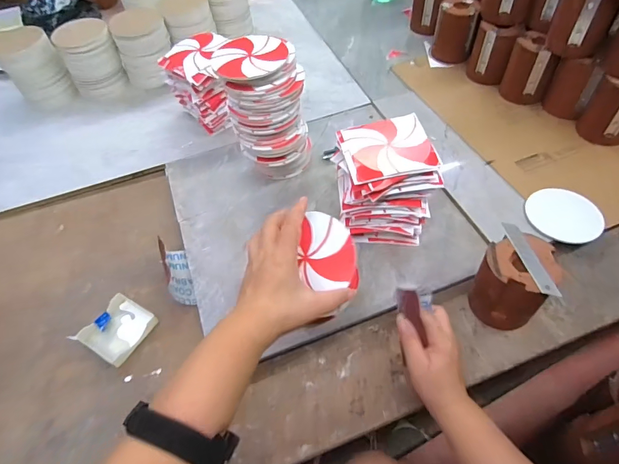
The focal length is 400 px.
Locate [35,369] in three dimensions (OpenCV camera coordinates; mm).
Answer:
(-346, 174, 512)

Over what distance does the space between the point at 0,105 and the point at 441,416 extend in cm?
99.0

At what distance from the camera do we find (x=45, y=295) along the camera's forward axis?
57.6cm

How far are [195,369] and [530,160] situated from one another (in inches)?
23.60

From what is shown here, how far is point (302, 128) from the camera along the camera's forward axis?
0.591m

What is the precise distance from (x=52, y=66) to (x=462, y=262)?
834 millimetres

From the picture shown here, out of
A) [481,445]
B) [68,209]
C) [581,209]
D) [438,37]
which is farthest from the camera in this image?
[438,37]

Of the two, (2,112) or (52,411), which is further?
(2,112)

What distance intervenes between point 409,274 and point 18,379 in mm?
515

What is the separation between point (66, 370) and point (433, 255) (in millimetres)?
497

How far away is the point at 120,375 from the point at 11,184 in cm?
43.0

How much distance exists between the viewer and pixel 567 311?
1.625ft

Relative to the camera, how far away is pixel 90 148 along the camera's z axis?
2.444ft

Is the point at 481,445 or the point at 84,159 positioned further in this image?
the point at 84,159

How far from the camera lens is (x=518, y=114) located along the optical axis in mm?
708

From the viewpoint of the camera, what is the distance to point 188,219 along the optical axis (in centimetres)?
61.9

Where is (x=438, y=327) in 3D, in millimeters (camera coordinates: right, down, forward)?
(143, 106, 438)

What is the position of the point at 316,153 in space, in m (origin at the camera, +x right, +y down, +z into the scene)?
(0.013, -0.135, 0.688)

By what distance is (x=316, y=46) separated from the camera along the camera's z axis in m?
0.885

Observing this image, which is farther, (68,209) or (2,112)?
(2,112)

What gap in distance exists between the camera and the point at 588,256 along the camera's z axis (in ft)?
1.757

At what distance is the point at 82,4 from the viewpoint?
35.81 inches

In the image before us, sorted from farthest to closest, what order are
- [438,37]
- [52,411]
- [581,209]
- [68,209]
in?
1. [438,37]
2. [68,209]
3. [581,209]
4. [52,411]
